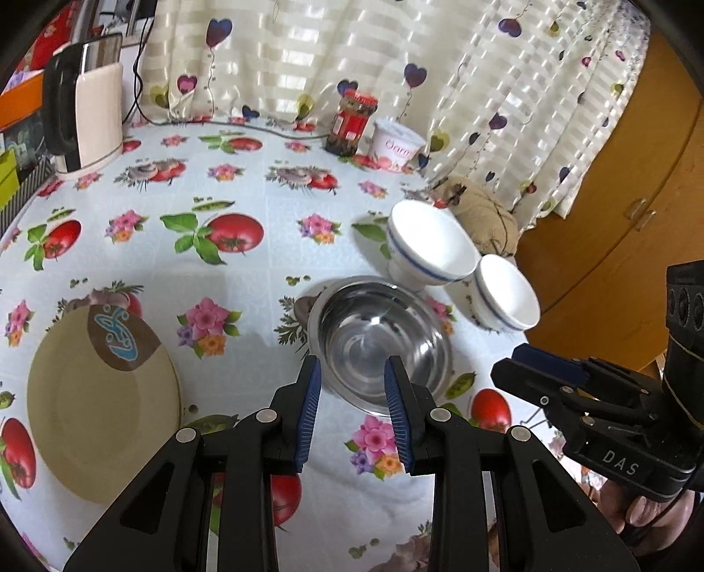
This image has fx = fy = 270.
How far does the camera sit from the steel bowl near 381,341? A rough figure will do.
10 inches

Which is closer to where the photo was taken from, the white blue-banded bowl near 427,247 or the red-lidded jar near 352,123?
the white blue-banded bowl

The yogurt tub near 396,145 to the white blue-banded bowl near 427,247, how far? A rough figure will do.
11 inches

How far is the yogurt tub near 396,145 from me, looking through this camera? A rough figure will do.
18 inches

depth of the point at 197,165
A rough figure will do.
13 inches

Please identify which of the point at 374,233 and the point at 479,446 is nearest the camera.
the point at 479,446

Estimate the distance between the camera and the point at 396,422. A rough figure will do.
3 inches

Which is further into the scene, the point at 396,254 or the point at 350,511?
the point at 396,254

